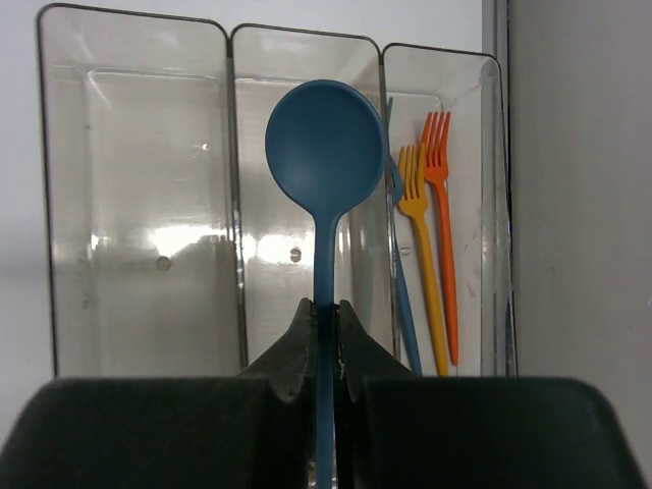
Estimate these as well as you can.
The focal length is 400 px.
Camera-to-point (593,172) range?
Point (593,172) sits about 28.1 cm away.
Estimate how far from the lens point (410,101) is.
I'd estimate 27.4 cm.
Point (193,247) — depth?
23.3 cm from the camera.
